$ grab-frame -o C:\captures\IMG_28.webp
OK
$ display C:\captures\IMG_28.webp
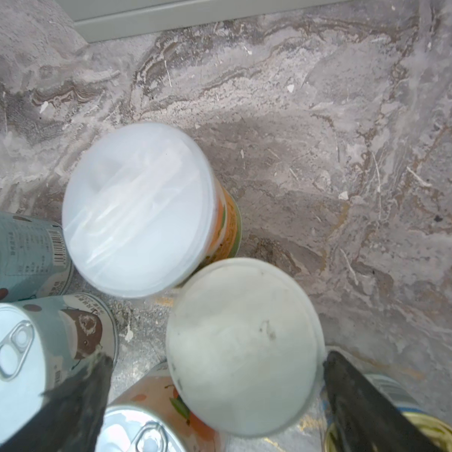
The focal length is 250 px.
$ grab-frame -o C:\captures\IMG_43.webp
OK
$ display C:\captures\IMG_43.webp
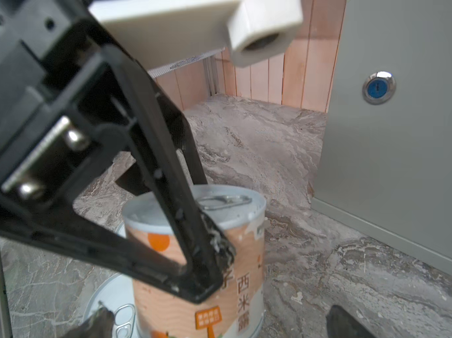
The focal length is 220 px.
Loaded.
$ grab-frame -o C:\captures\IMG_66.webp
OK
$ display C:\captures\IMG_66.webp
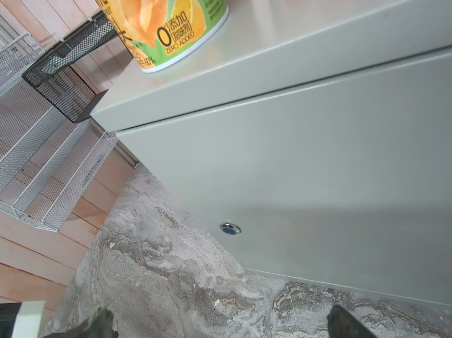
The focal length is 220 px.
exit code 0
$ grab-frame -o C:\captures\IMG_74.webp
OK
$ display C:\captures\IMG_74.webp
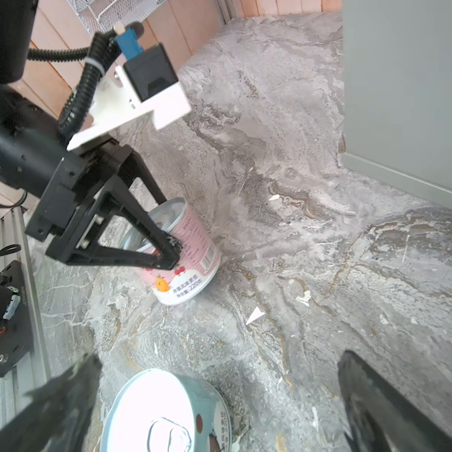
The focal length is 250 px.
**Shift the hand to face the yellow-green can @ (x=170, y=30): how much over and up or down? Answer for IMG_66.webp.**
left by 1.0 in, then up by 4.3 in

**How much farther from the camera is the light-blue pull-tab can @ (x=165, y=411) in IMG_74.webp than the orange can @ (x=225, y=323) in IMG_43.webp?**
3.0 in

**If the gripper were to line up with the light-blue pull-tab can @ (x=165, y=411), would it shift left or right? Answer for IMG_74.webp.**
left

